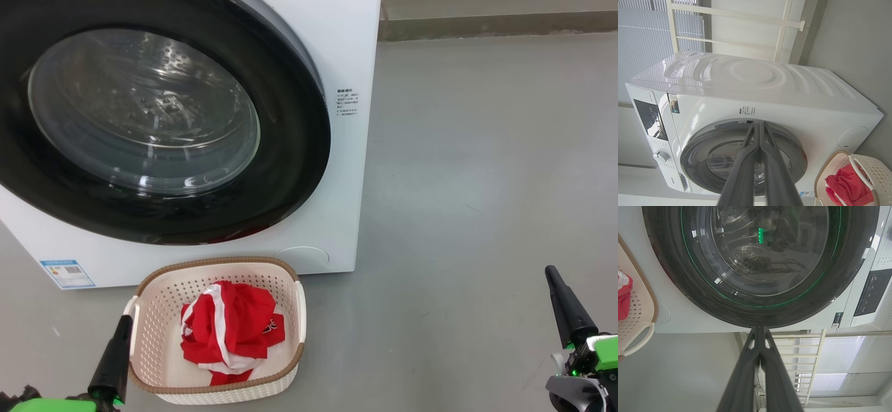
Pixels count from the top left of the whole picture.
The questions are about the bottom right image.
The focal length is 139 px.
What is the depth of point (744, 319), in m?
0.419
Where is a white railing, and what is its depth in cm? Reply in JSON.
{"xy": [804, 354], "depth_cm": 185.4}
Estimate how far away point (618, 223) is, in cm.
30.3
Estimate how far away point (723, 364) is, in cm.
127.4
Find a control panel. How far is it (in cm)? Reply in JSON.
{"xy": [872, 292], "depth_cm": 42.9}
